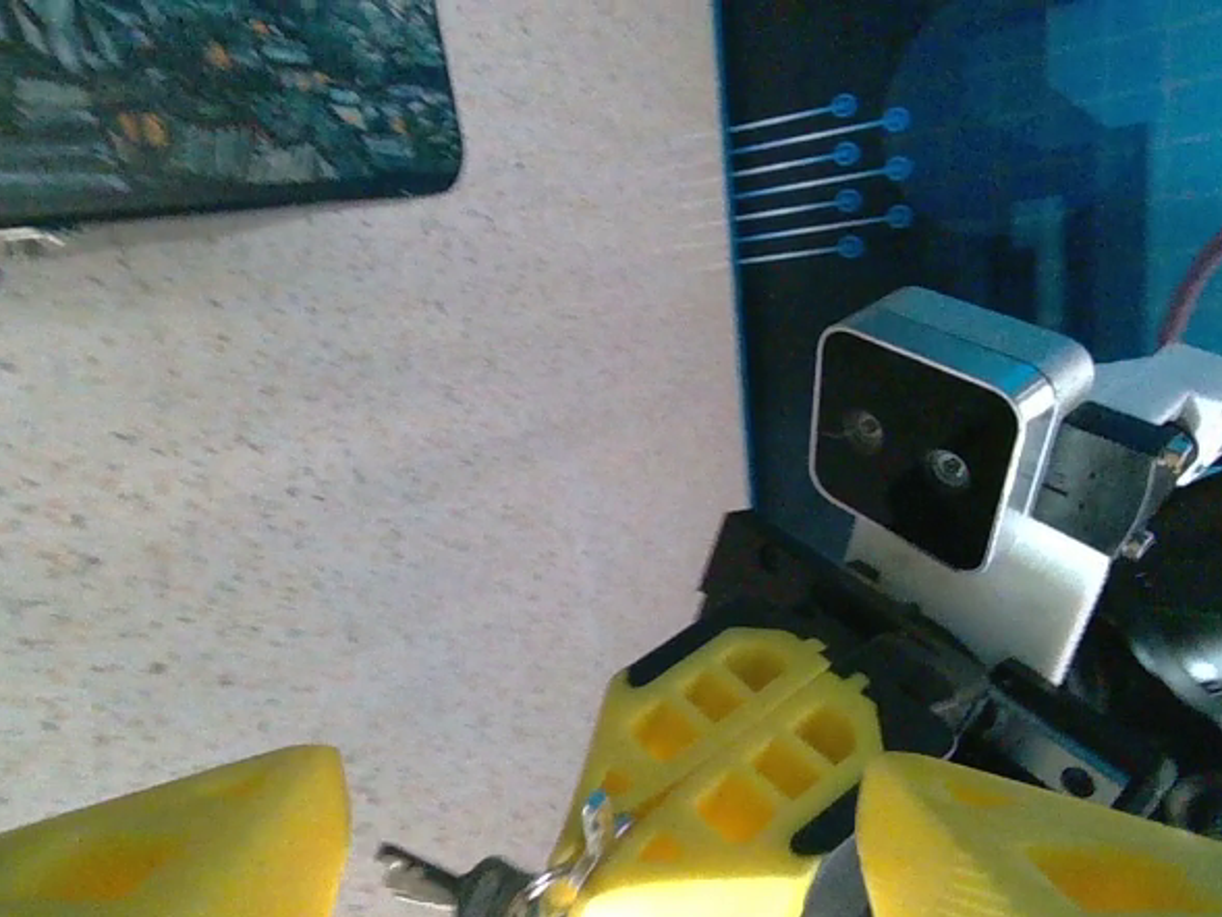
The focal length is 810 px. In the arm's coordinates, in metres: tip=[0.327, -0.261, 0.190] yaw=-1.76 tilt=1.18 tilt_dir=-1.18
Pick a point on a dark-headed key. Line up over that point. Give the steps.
Dark-headed key: at (469, 897)
Where the gripper would land: left of the picture
Error right in the picture ≈ 0.027 m
Error up in the picture ≈ -0.029 m
Picture right, in the arm's axes = (cos(yaw), sin(yaw)) = (cos(-1.76), sin(-1.76)) = (-0.188, -0.982)
Picture up, in the arm's axes = (-sin(yaw), cos(yaw)) = (0.982, -0.188)
Move = error right × picture right + error up × picture up = 0.027 × (-0.188, -0.982) + (-0.029) × (0.982, -0.188) = (-0.034, -0.021) m
Goal = tip + move = (0.327, -0.261) + (-0.034, -0.021) = (0.293, -0.282) m
Length of the move = √((-0.034)² + (-0.021)²) = 0.040 m
Lined up to begin with (within 0.02 m)? 0.040 ≥ 0.02, so no
